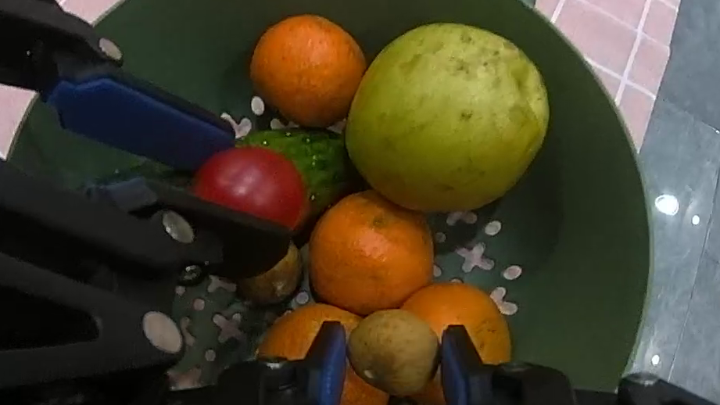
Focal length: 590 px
Query: What does the big green fruit measure across?
1. 59 mm 2. 122 mm
Result: 1
Query: Distance, the orange near (306, 69) to the red tomato near (249, 179)?
1. 32 mm 2. 16 mm 3. 64 mm 4. 129 mm
Result: 3
Query: Which one's further back, the orange near (306, 69) or the big green fruit?
1. the orange 2. the big green fruit
Result: 1
